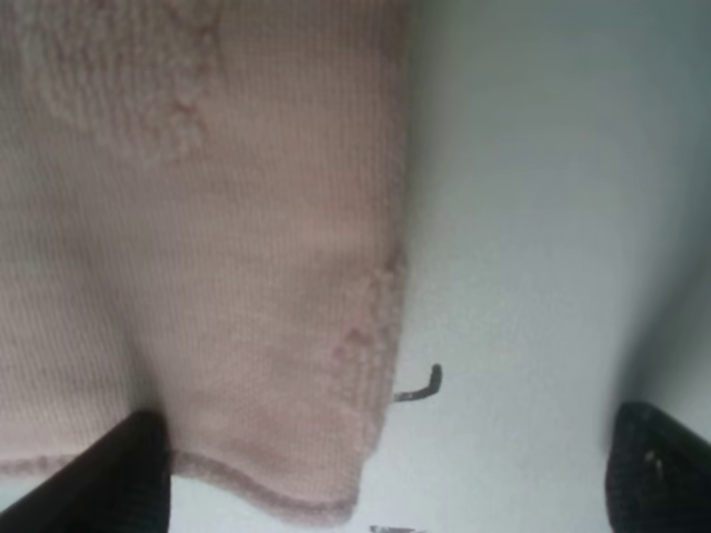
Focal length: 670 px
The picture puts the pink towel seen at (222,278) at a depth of 4.3 inches.
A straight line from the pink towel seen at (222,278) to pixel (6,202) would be 1.3 inches long.
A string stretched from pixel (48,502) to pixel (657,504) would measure 3.5 inches.
